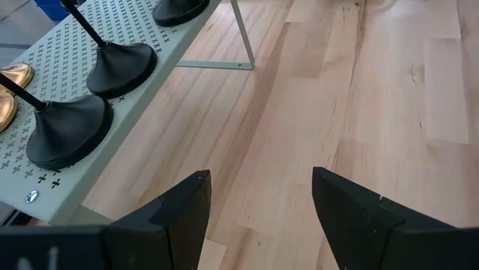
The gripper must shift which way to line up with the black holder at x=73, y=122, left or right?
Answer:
left
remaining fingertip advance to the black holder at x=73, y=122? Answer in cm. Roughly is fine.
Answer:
7 cm
